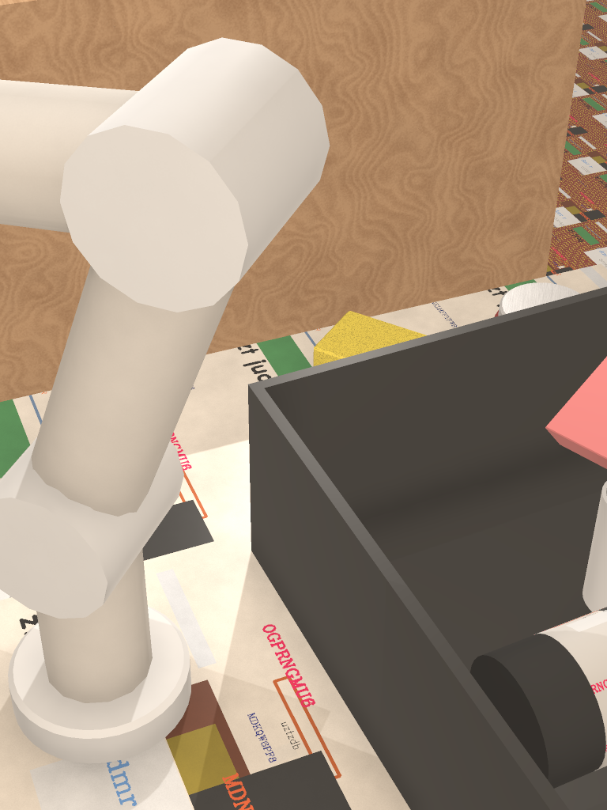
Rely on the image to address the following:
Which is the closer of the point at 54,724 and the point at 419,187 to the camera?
the point at 54,724

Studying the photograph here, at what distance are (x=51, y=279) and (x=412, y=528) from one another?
457 millimetres

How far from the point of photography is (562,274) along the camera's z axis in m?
1.401

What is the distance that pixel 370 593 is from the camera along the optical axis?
2.773 ft

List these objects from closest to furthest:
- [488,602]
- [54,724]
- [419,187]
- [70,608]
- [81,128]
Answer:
[81,128]
[70,608]
[54,724]
[488,602]
[419,187]

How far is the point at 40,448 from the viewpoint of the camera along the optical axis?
0.782 meters

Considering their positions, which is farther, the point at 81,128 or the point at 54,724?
the point at 54,724

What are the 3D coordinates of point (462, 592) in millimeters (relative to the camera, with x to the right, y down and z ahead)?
(125, 147, 1033)

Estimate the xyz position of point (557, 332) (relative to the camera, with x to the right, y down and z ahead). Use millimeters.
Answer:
(205, -58, 1066)

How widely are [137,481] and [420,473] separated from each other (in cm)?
36.9

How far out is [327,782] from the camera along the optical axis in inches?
35.32

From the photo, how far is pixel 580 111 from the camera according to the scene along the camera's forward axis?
3.770 meters

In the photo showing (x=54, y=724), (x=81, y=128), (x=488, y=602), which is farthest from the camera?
(x=488, y=602)

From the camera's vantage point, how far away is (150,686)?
916 millimetres

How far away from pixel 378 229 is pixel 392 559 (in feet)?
1.568

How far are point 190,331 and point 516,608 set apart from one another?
17.58 inches

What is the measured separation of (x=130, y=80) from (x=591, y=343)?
482mm

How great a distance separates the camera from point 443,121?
4.501 feet

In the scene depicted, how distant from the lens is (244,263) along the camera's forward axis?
61.1 centimetres

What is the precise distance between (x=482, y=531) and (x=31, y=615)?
1.210ft

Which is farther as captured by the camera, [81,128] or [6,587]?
[6,587]

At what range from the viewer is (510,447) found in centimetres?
112.4

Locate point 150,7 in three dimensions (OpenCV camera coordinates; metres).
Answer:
(-0.136, -0.354, 1.175)
